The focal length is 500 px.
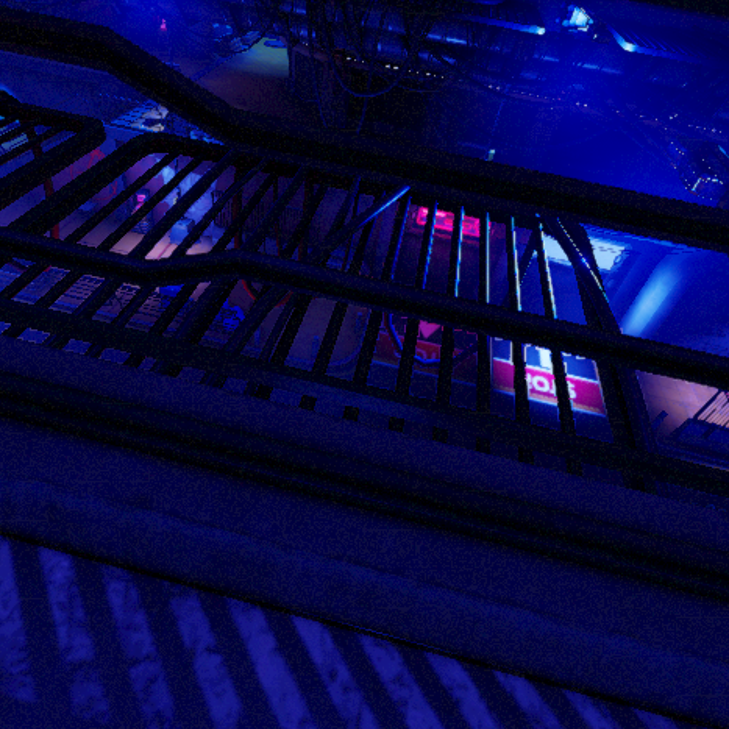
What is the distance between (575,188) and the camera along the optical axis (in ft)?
1.99

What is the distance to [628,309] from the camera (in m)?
21.2

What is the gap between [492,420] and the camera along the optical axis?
956 mm

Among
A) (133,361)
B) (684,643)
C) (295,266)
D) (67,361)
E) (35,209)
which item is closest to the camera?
(295,266)

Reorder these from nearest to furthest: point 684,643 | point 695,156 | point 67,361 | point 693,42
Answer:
point 684,643
point 67,361
point 695,156
point 693,42

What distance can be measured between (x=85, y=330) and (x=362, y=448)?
0.70 meters

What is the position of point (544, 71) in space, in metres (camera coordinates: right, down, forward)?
(4.57, -7.50, 12.16)

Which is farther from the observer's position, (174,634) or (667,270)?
(667,270)

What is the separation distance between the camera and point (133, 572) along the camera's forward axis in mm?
1168

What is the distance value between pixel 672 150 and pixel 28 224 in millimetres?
4132

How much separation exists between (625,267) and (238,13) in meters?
17.4

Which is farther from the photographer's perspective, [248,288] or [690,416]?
[690,416]

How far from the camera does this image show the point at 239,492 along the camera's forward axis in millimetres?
1174

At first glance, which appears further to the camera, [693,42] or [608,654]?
[693,42]

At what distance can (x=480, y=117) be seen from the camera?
23297 mm

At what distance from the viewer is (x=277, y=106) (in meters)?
25.0

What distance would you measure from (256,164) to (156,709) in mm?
2886

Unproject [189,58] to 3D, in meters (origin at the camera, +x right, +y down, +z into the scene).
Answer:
(-10.64, -18.64, 28.50)

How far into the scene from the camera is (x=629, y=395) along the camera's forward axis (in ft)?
6.62

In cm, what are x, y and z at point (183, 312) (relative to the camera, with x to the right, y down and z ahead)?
(-726, -213, 1971)

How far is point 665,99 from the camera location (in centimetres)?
1192

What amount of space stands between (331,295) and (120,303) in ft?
68.9

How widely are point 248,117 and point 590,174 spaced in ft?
90.1
